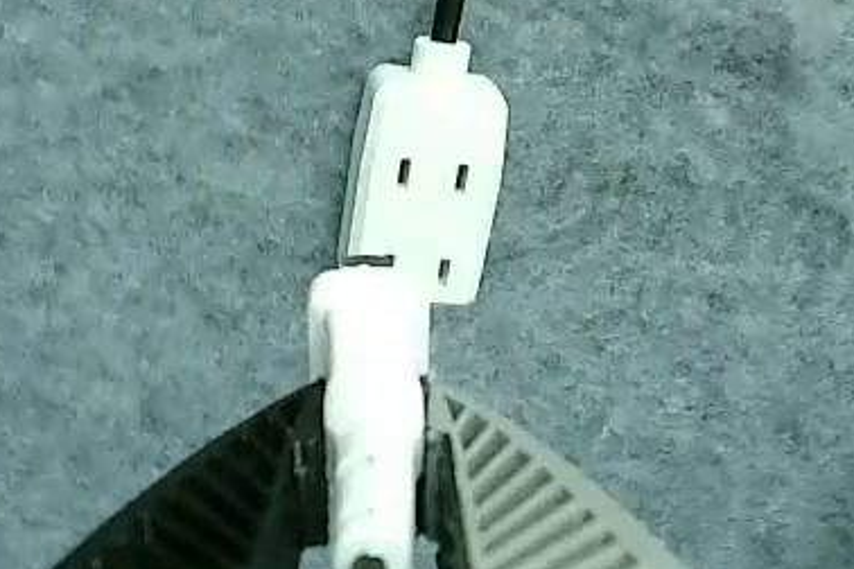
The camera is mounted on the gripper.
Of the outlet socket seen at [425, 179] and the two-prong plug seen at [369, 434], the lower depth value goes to the two-prong plug.
